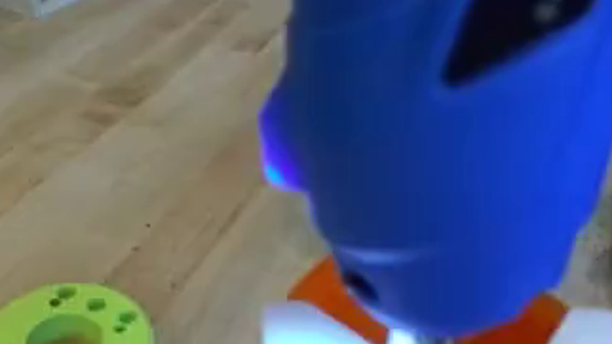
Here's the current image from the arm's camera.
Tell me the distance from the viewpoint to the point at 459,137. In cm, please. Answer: 7.6cm.
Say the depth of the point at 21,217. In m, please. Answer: 0.433m.
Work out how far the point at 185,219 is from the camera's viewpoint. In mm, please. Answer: 449mm.
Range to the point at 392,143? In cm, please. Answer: 7.8cm.
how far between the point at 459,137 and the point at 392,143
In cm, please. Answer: 0.7cm.
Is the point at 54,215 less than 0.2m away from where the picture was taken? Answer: No.
